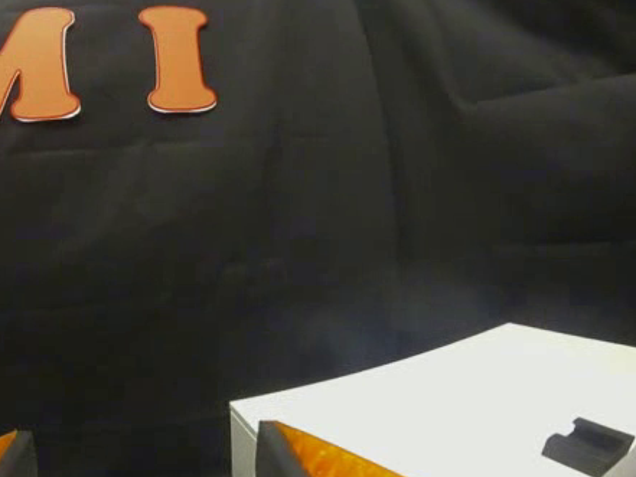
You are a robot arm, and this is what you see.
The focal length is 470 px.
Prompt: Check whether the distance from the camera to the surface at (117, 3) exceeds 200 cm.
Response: No

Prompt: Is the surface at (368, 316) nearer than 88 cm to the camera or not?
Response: No

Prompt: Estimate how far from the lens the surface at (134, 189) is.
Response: Somewhere near 99.2 cm.

